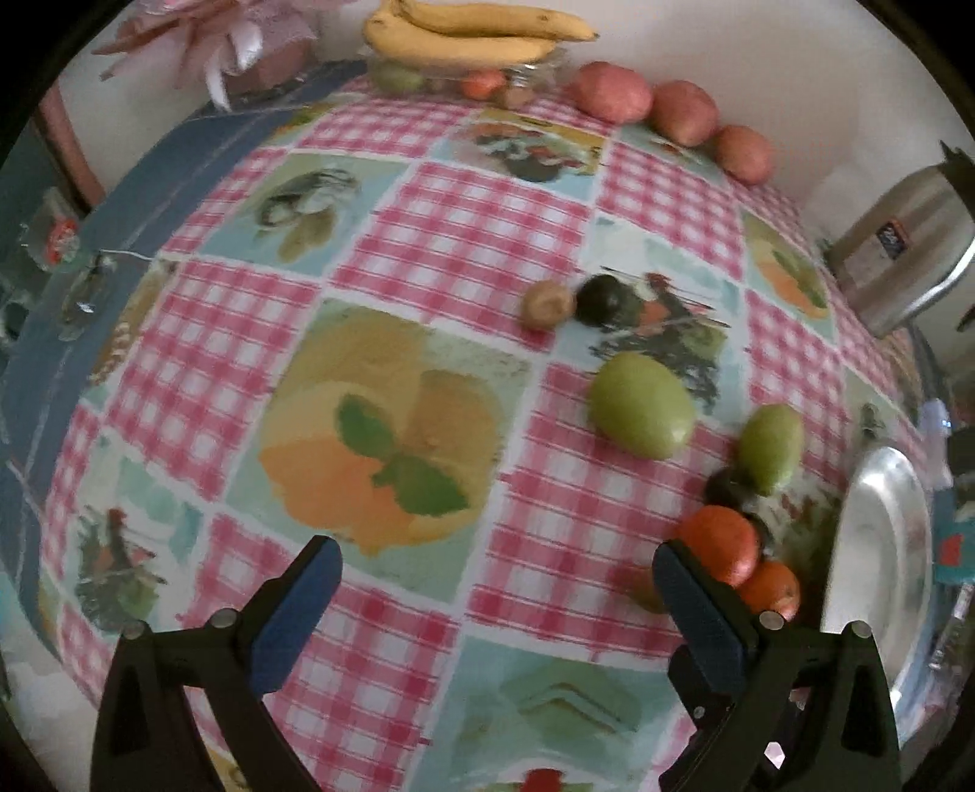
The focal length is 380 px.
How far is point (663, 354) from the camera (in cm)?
18.9
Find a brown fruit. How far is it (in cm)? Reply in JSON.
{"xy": [548, 304], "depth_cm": 16.7}
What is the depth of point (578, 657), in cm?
14.0
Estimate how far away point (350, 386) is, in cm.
16.4
